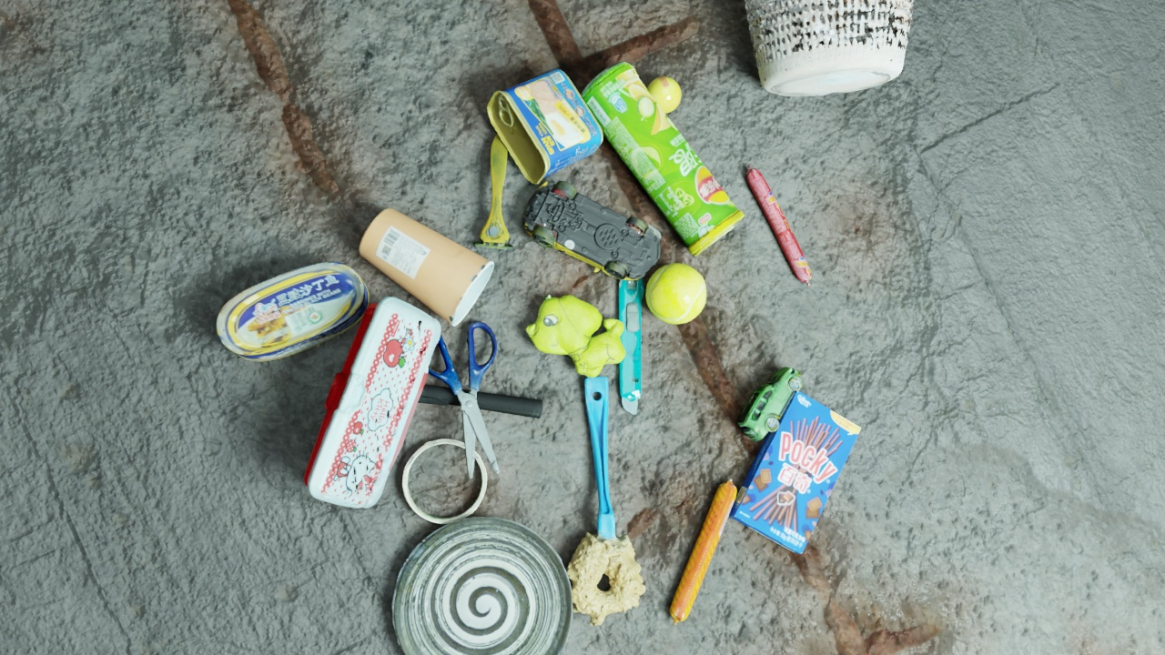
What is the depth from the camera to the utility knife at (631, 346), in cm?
90.9
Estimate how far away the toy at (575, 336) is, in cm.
89.1
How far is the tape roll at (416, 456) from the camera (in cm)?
85.8
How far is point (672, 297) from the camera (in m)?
0.865
